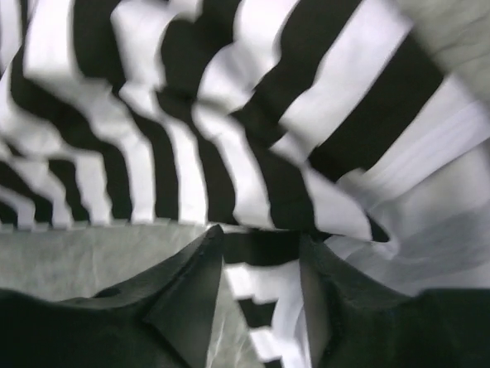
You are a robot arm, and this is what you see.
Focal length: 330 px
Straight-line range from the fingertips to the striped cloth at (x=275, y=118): 5.3 centimetres.
